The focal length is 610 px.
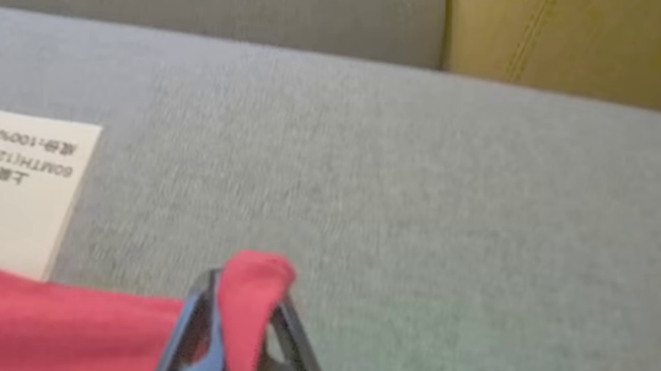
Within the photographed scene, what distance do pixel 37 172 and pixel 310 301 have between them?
0.281ft

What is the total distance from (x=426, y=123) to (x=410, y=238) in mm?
63

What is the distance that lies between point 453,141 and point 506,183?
0.078 feet

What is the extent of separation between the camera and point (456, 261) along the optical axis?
167 mm

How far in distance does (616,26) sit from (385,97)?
0.191m

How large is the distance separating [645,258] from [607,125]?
8.0 centimetres

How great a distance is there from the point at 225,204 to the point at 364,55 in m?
0.276

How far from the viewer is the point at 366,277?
15.6 cm

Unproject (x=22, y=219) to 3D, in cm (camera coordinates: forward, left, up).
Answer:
(14.7, 8.0, -0.8)

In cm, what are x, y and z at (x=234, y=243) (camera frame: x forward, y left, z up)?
(15.5, 2.5, -1.5)

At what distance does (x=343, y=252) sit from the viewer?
161 millimetres

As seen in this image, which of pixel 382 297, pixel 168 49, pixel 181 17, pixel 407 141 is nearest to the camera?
pixel 382 297

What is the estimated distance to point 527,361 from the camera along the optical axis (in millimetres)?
147

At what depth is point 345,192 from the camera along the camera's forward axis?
0.181 m

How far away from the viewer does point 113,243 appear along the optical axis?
5.80 inches

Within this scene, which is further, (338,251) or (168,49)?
(168,49)

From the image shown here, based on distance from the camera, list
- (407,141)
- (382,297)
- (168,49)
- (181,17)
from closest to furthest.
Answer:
1. (382,297)
2. (407,141)
3. (168,49)
4. (181,17)

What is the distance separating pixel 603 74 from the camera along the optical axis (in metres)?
0.378

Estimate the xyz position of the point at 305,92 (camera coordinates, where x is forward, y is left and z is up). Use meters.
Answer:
(0.222, 0.010, 0.033)

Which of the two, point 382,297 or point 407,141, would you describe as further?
point 407,141

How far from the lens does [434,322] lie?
0.150m

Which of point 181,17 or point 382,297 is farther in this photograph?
point 181,17

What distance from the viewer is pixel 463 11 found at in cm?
43.4
